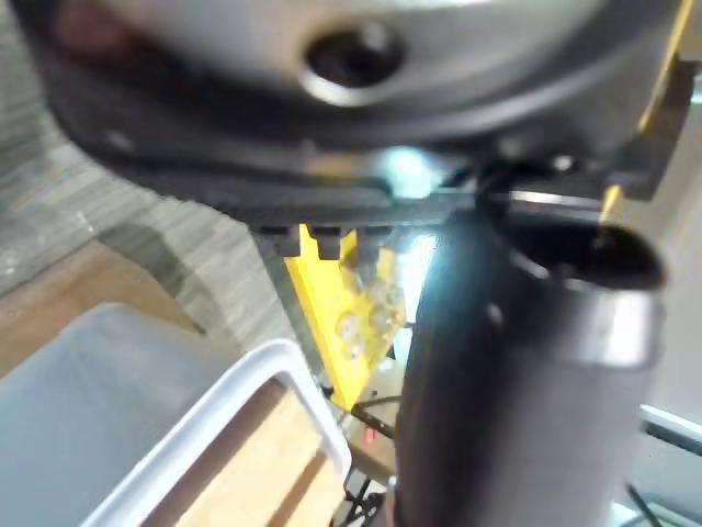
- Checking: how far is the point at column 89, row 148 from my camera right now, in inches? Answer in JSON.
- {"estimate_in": 1.9}
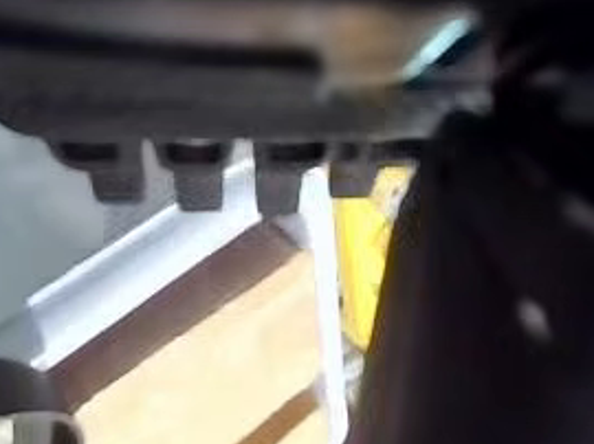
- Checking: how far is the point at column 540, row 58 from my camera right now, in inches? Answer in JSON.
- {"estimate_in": 2.1}
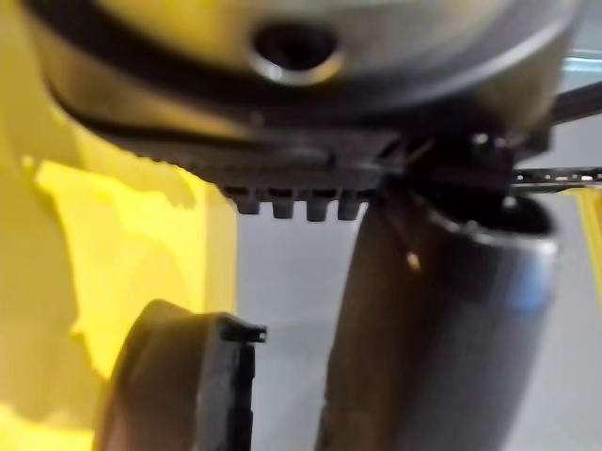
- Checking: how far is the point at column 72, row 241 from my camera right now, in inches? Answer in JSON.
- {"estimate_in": 4.5}
